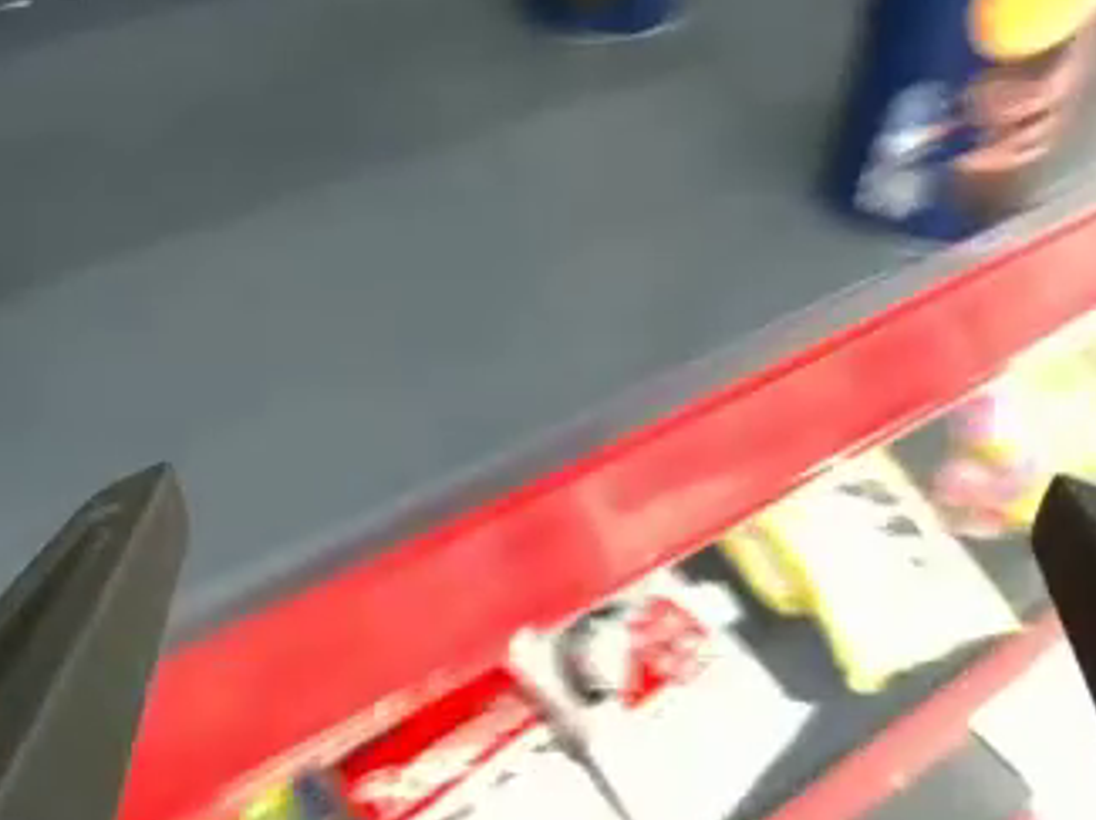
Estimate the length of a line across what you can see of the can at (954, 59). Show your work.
Actual span ≈ 6.5 cm
Edge pixels: (863, 29), (1074, 99)
Span in pixels = √((1074 − 863)² + (99 − 29)²) = 222 px
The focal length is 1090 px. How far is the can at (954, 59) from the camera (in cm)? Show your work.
Depth = focal length × actual span / span in pixels = 1090 × 6.5 / 222 = 31.9 cm
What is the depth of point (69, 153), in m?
0.363
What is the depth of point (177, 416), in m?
0.279
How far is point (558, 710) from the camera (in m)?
0.665
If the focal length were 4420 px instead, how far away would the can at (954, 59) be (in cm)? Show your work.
Depth = focal length × actual span / span in pixels = 4420 × 6.5 / 222 = 129.4 cm
